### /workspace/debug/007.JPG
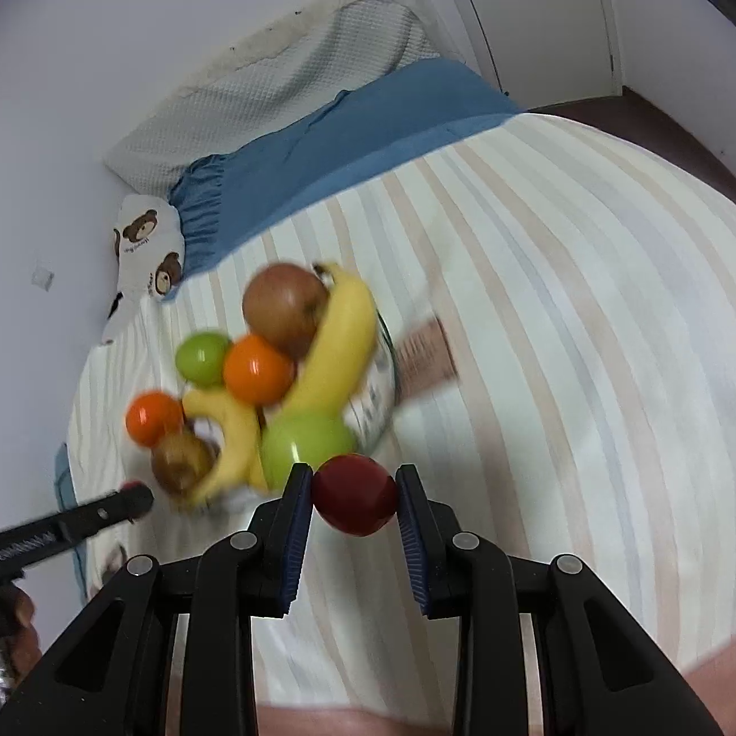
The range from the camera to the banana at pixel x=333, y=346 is twenty-two centimetres.
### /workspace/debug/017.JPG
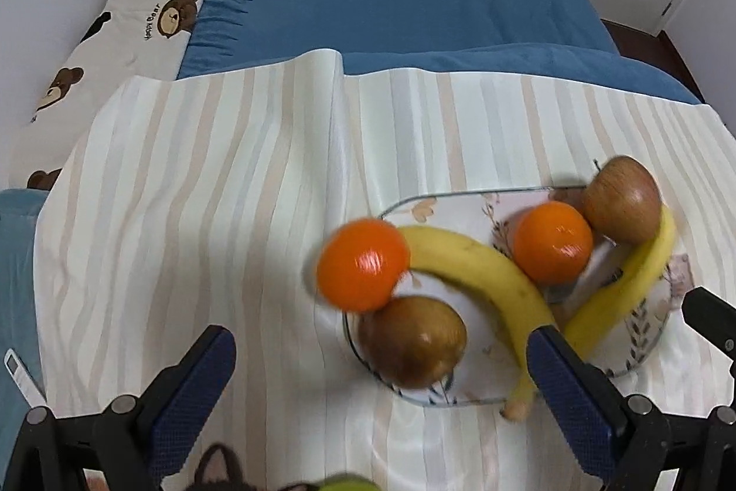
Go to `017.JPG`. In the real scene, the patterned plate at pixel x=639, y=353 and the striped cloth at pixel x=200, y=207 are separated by thirty-six centimetres, point to point.
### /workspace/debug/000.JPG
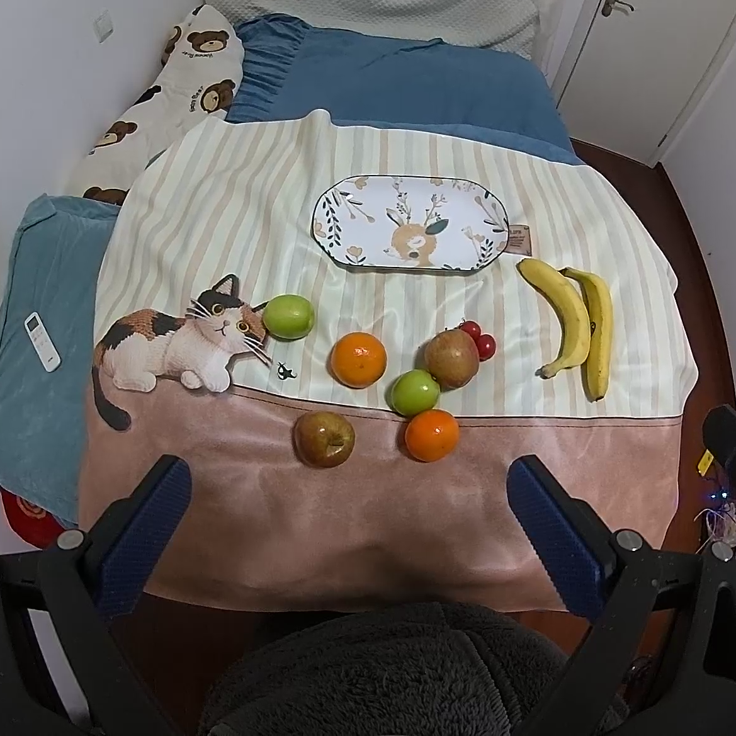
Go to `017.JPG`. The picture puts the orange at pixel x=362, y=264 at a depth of twenty centimetres.
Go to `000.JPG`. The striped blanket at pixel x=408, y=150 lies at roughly fifty-five centimetres from the camera.
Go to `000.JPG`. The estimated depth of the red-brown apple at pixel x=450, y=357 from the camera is forty-one centimetres.
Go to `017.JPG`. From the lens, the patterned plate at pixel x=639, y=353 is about twenty-one centimetres away.
